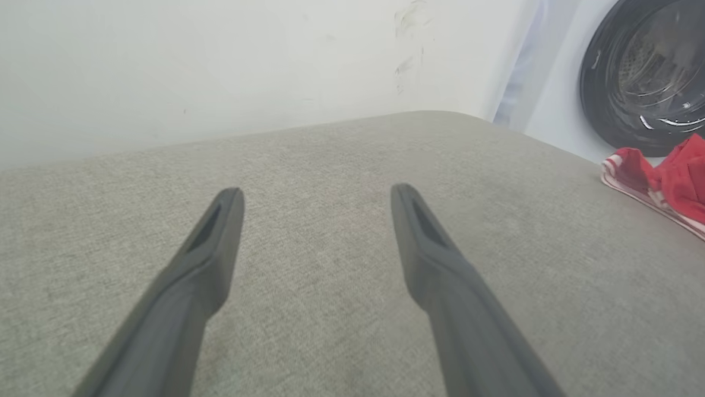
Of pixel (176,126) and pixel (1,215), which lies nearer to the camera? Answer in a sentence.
Pretty sure it's pixel (1,215).
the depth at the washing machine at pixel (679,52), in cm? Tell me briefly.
Estimated at 71.9 cm.
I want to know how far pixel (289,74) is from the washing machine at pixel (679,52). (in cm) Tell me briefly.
76.9 cm
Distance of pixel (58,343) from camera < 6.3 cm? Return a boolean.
False
